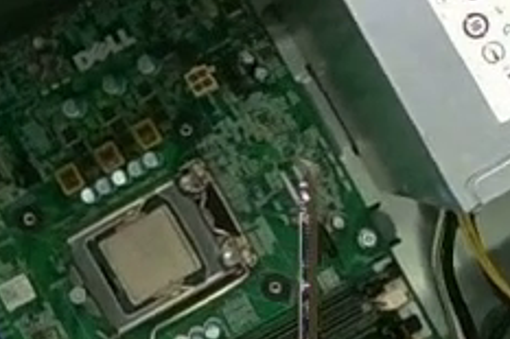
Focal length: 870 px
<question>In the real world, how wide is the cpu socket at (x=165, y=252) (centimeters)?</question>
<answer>About 6.6 centimeters.</answer>
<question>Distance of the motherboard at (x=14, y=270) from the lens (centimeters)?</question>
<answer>About 35.9 centimeters.</answer>
